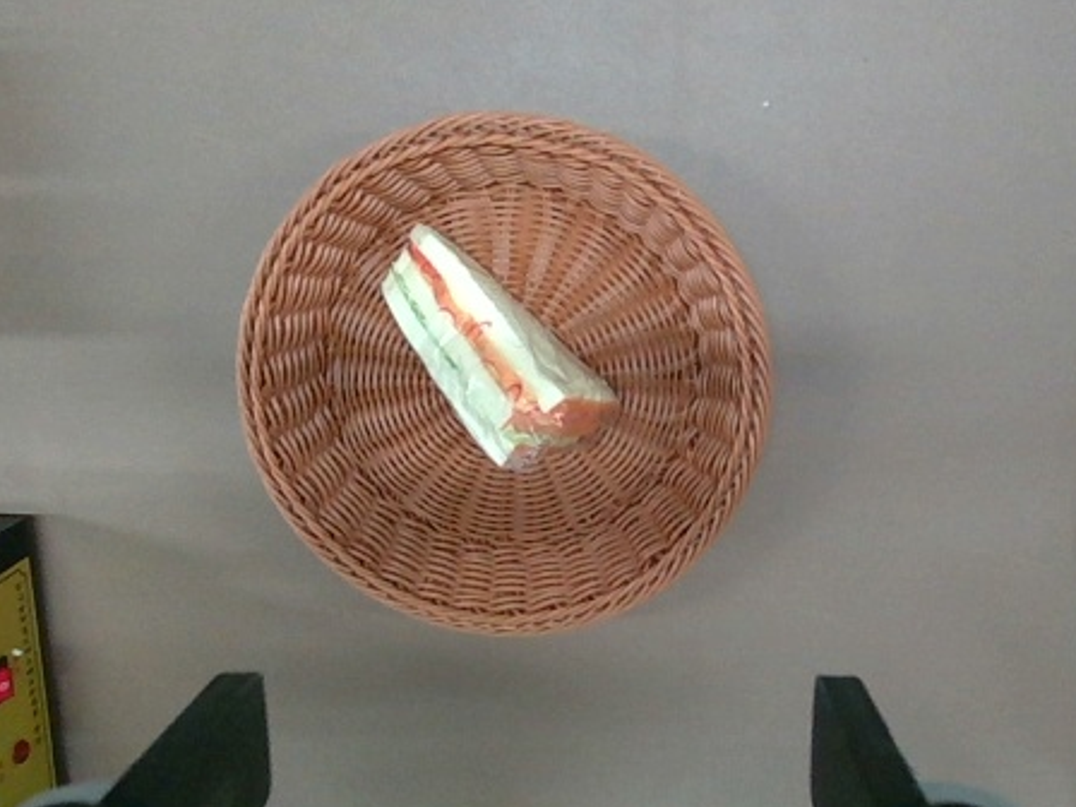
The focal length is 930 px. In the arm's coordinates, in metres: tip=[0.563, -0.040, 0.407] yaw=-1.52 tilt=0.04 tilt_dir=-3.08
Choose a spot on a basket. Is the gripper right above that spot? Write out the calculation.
Basket: at (474, 546)
Where the gripper would land: (591, 346)
Gap right in the image: about -0.074 m
Gap up in the image: about -0.123 m
Image right, in the arm's axes = (cos(yaw), sin(yaw)) = (cos(-1.52), sin(-1.52)) = (0.051, -0.999)
Image up, in the arm's axes = (-sin(yaw), cos(yaw)) = (0.999, 0.051)
Move = gap right * image right + gap up * image up = -0.074 * (0.051, -0.999) + (-0.123) * (0.999, 0.051) = (-0.127, 0.068) m
Goal = tip + move = (0.563, -0.040) + (-0.127, 0.068) = (0.436, 0.028) m
Length of the move = sqrt((-0.127)^2 + 0.068^2) = 0.144 m
Lined up (within 0.02 m)? 0.144 >= 0.02, so no
